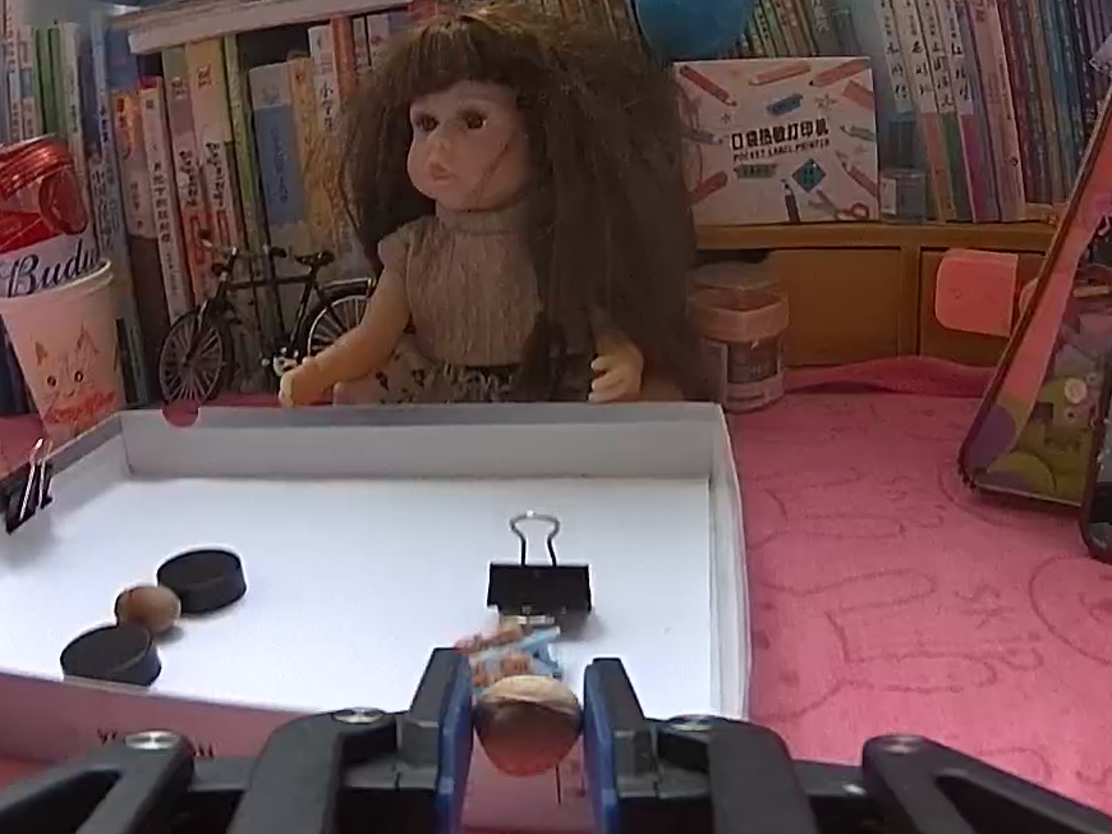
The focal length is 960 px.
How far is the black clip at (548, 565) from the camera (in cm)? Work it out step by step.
Physical span ≈ 3.0 cm
Edges: (491, 565), (582, 565)
Span in pixels = 582 - 491 = 91 px
Distance = focal length · physical span / span in pixels = 960 · 3.0 / 91 = 31.6 cm
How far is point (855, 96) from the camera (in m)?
0.50
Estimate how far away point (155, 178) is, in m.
0.57
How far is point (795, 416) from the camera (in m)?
0.49
